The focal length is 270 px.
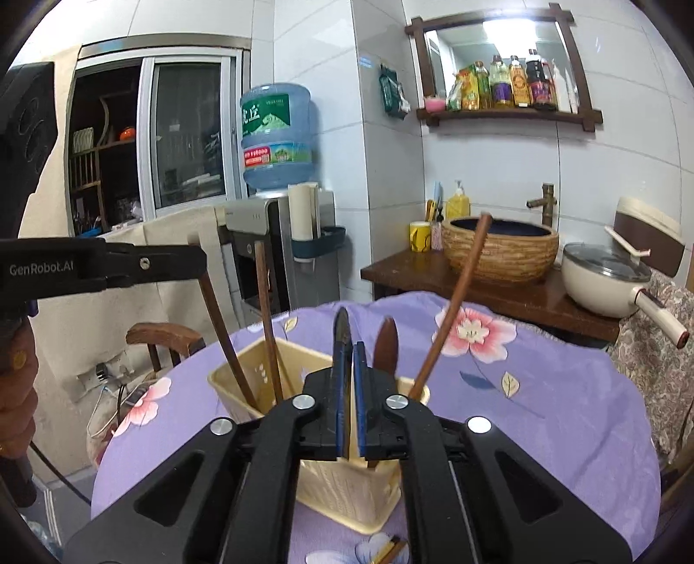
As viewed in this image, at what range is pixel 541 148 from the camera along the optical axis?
27.55 inches

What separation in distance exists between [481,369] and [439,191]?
0.870m

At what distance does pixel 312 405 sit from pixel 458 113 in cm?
109.0

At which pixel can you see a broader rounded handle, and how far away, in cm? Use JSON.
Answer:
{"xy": [386, 345], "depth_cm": 14.7}

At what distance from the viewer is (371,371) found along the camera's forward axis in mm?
100

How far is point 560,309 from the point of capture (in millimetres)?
485

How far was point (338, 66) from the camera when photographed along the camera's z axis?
722mm

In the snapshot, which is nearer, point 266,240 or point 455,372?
point 455,372

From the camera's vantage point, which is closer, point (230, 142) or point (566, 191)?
point (566, 191)

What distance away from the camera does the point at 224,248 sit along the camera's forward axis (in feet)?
3.297

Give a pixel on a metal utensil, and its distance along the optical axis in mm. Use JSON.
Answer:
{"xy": [343, 343], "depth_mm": 119}

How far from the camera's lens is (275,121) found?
73.6 cm

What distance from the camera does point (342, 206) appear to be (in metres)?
0.929

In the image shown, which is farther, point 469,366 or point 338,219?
point 338,219

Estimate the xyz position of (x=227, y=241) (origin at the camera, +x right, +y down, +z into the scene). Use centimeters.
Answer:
(-48.3, -15.6, 100.5)

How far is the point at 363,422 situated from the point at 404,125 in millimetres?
1087

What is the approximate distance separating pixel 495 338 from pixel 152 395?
0.597 metres

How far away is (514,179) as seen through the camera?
82.2cm

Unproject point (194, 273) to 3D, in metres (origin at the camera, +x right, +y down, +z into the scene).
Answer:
(-0.078, -0.003, 0.122)
